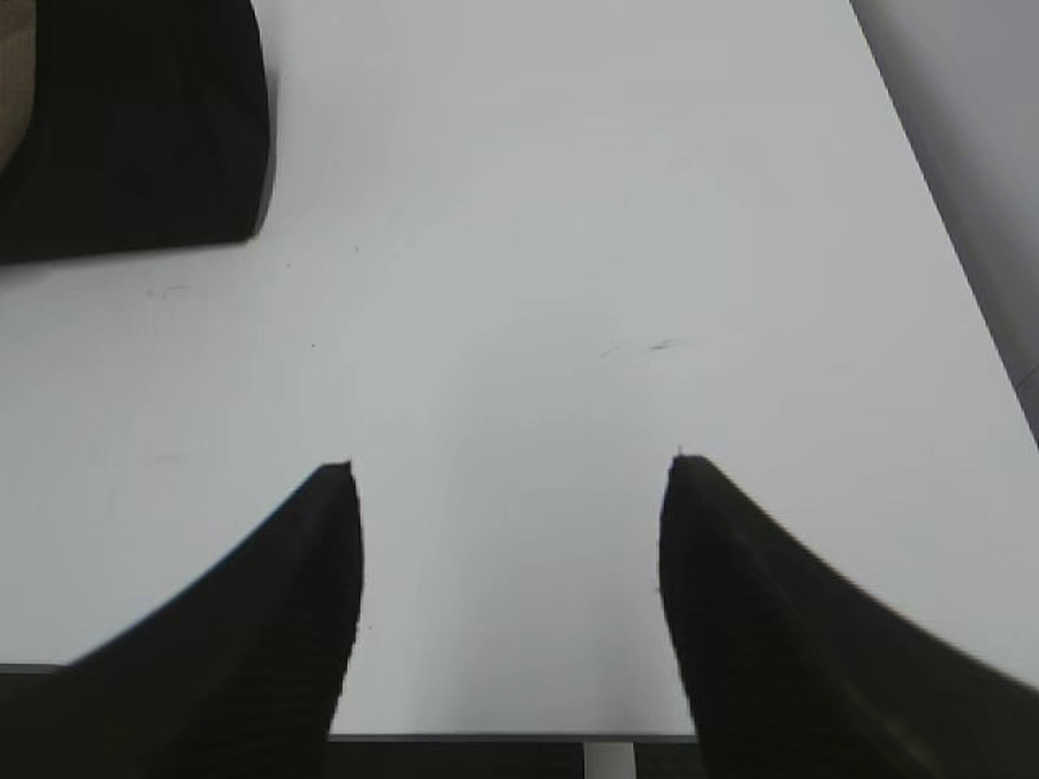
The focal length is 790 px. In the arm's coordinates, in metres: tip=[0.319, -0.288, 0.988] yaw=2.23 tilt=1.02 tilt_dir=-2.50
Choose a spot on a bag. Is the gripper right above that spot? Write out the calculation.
Bag: pixel (130, 130)
Spot straight below the gripper: (488, 755)
Error right in the picture ≈ -0.168 m
Error up in the picture ≈ 0.254 m
Picture right, in the arm's axes = (cos(yaw), sin(yaw)) = (cos(2.23), sin(2.23)) = (-0.612, 0.790)
Picture up, in the arm's axes = (-sin(yaw), cos(yaw)) = (-0.790, -0.612)
Move = error right * picture right + error up * picture up = -0.168 * (-0.612, 0.790) + 0.254 * (-0.790, -0.612) = (-0.098, -0.288) m
New position = tip + move = (0.319, -0.288) + (-0.098, -0.288) = (0.221, -0.576) m
Distance to move = sqrt((-0.098)^2 + (-0.288)^2) = 0.304 m
Lined up (within 0.02 m)? 0.304 >= 0.02, so no
